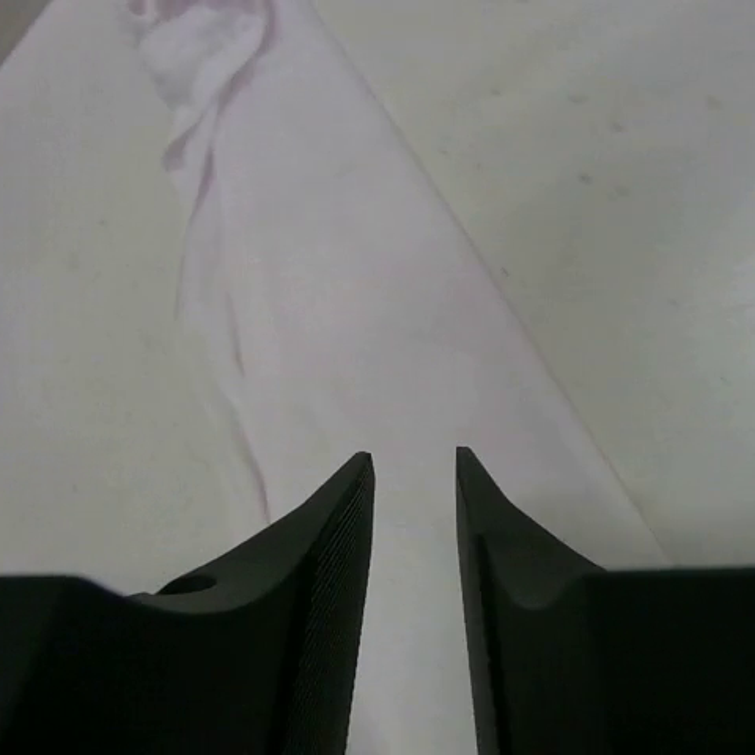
<question>Which way must you shift to be aligned with the cloth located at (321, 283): left or right?</question>
<answer>left</answer>
<question>What forward distance along the approach axis separates the fingertips from the cloth? (Unit: m)</question>
<answer>0.137 m</answer>
